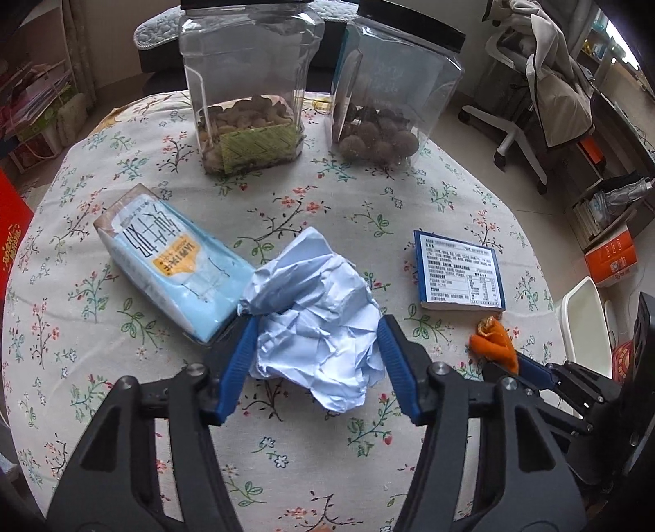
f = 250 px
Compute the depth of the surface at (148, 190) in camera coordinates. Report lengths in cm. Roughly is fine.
14
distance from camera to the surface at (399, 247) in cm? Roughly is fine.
19
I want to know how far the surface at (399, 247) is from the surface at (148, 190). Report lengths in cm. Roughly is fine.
19
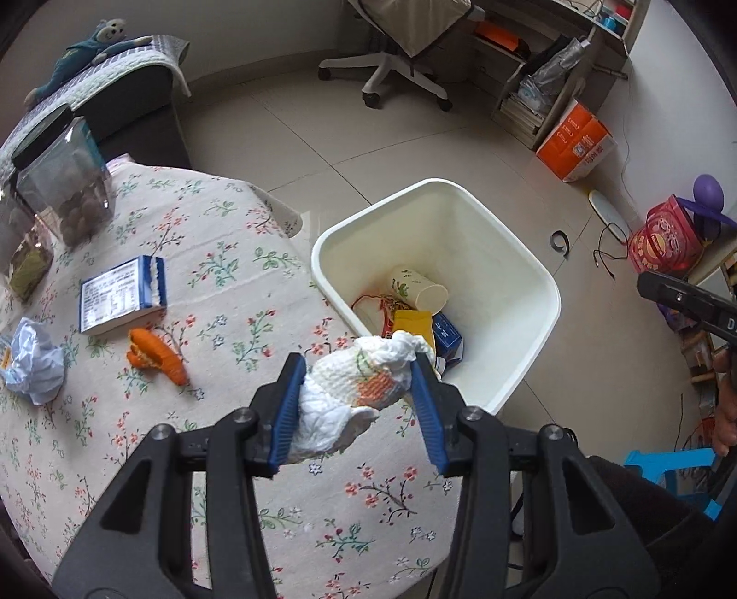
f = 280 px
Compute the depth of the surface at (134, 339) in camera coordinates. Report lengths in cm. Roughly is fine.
18
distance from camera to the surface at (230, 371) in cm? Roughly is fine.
20
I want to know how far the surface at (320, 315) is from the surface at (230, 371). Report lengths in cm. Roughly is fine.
9
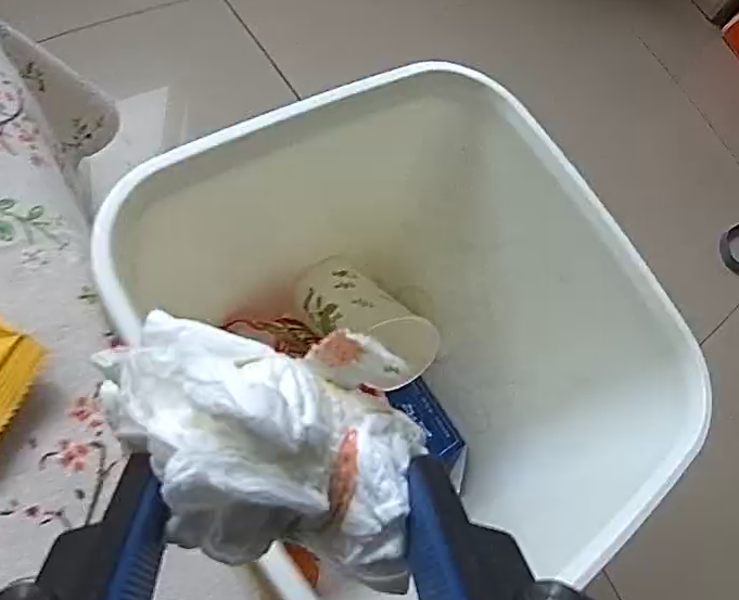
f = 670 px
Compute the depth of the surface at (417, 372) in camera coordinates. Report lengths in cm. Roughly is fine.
44
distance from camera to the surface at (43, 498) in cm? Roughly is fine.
18
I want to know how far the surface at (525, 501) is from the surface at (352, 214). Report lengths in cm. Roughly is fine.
20
